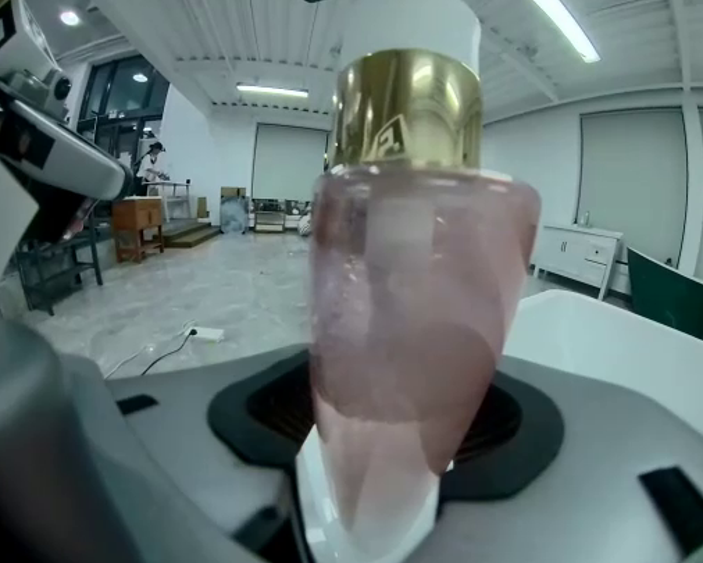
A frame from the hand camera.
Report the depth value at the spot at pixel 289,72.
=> 2.31 meters or so.
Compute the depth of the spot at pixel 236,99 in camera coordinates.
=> Around 3.28 meters.
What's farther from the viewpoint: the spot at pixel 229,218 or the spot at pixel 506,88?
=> the spot at pixel 229,218
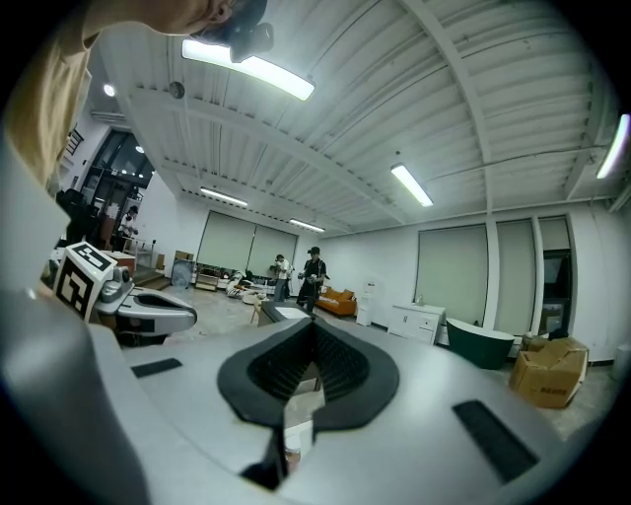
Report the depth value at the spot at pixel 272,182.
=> 2.96 meters or so.
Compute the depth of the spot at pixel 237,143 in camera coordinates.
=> Around 1.88 meters.
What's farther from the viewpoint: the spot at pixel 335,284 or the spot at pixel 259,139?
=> the spot at pixel 335,284
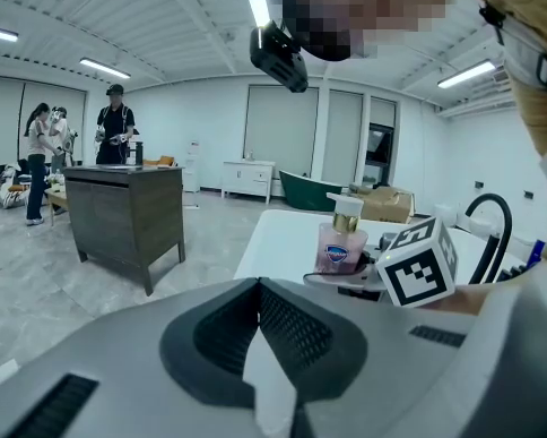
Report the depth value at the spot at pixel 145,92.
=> 2.97 meters or so.
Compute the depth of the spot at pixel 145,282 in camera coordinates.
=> Around 0.86 meters.
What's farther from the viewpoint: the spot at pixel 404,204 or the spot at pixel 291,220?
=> the spot at pixel 404,204
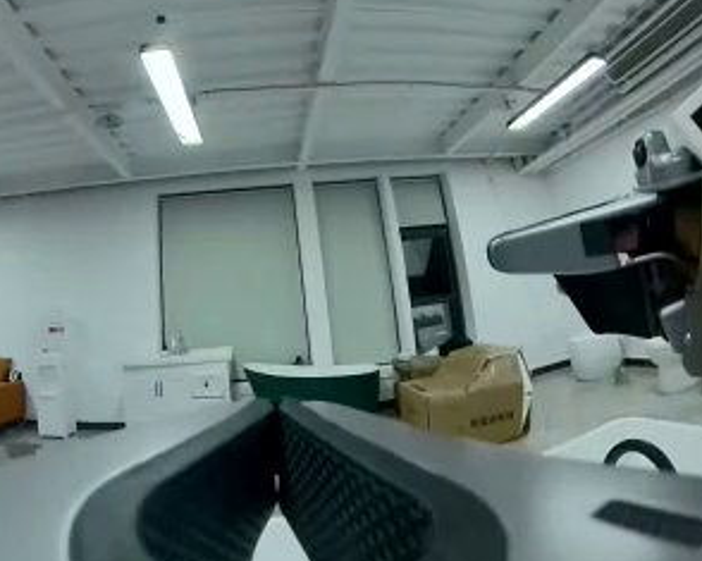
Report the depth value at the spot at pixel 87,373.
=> 3.05 meters or so.
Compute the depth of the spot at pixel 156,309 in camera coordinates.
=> Around 3.32 meters.
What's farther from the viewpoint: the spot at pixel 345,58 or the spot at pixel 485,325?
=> the spot at pixel 485,325
